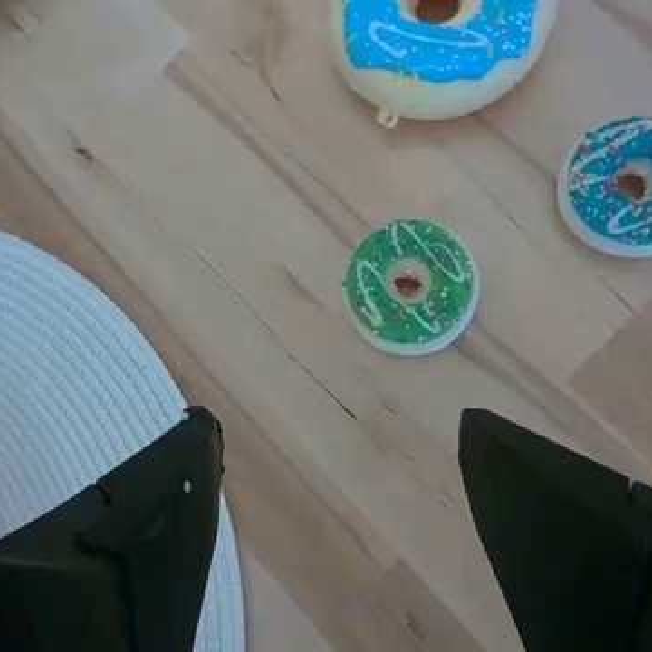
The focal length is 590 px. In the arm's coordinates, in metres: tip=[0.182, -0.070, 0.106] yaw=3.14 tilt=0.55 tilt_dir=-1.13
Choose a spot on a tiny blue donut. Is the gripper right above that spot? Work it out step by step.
Tiny blue donut: pixel (636, 182)
Spot straight below the gripper: (393, 420)
Gap right in the image ~ 0.085 m
Gap up in the image ~ 0.081 m
Image right, in the arm's axes = (cos(yaw), sin(yaw)) = (cos(3.14), sin(3.14)) = (-1.000, 0.002)
Image up, in the arm's axes = (-sin(yaw), cos(yaw)) = (-0.002, -1.000)
Move = gap right * image right + gap up * image up = 0.085 * (-1.000, 0.002) + 0.081 * (-0.002, -1.000) = (-0.085, -0.081) m
New position = tip + move = (0.182, -0.070) + (-0.085, -0.081) = (0.097, -0.151) m
Distance to move = sqrt((-0.085)**2 + (-0.081)**2) = 0.117 m
Lined up (within 0.02 m)? 0.117 >= 0.02, so no
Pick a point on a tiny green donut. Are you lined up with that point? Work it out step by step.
Tiny green donut: pixel (412, 283)
Spot straight below the gripper: (393, 420)
Gap right in the image ~ 0.009 m
Gap up in the image ~ 0.051 m
Image right, in the arm's axes = (cos(yaw), sin(yaw)) = (cos(3.14), sin(3.14)) = (-1.000, 0.002)
Image up, in the arm's axes = (-sin(yaw), cos(yaw)) = (-0.002, -1.000)
Move = gap right * image right + gap up * image up = 0.009 * (-1.000, 0.002) + 0.051 * (-0.002, -1.000) = (-0.009, -0.051) m
New position = tip + move = (0.182, -0.070) + (-0.009, -0.051) = (0.173, -0.121) m
Distance to move = sqrt((-0.009)**2 + (-0.051)**2) = 0.052 m
Lined up (within 0.02 m)? 0.052 >= 0.02, so no
